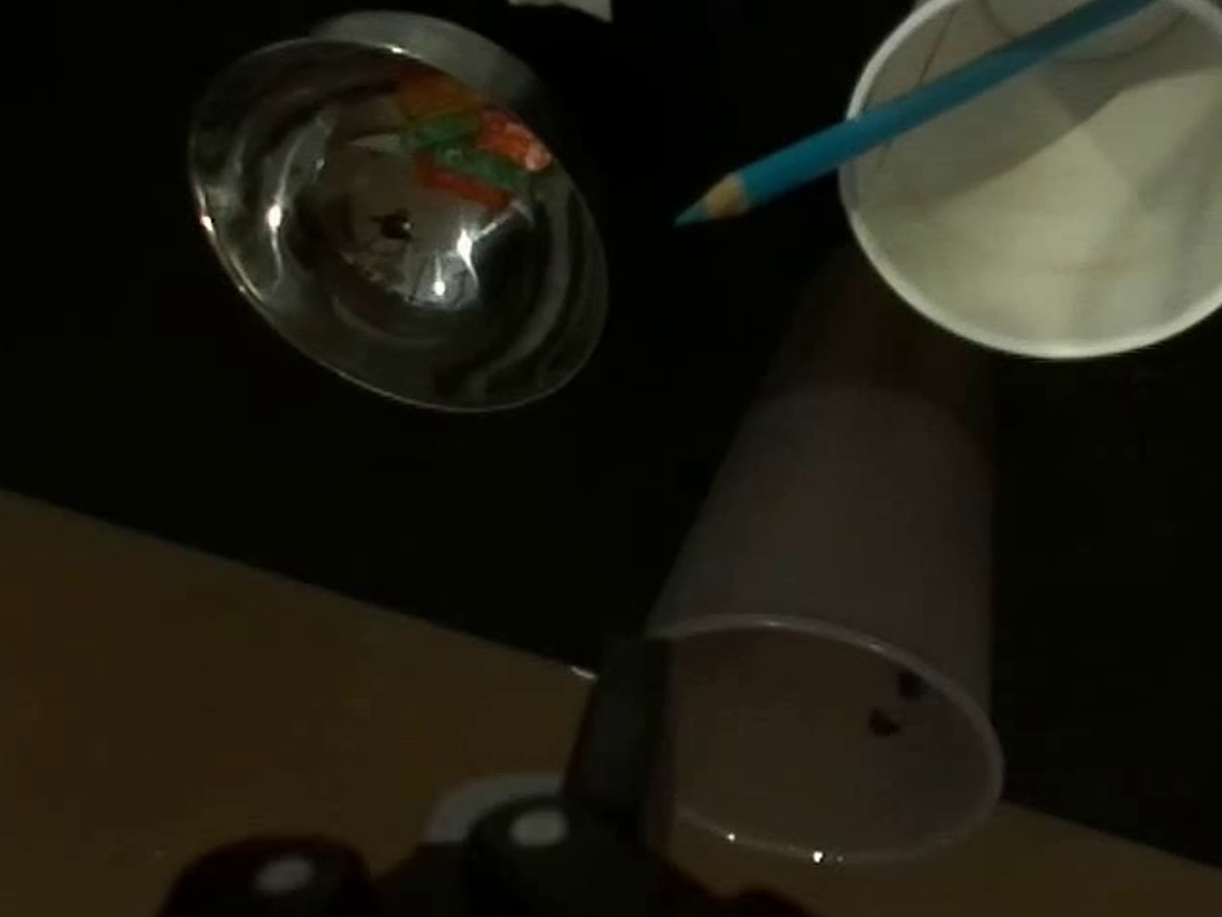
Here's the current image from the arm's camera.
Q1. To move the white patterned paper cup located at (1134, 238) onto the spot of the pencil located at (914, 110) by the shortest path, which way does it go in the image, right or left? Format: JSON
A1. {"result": "left"}

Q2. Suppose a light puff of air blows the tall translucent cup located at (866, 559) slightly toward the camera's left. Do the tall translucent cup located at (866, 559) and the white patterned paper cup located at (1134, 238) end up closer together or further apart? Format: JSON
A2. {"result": "further apart"}

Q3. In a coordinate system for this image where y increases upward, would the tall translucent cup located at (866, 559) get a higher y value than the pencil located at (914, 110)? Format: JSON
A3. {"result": "no"}

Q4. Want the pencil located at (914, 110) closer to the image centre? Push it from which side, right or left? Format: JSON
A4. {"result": "right"}

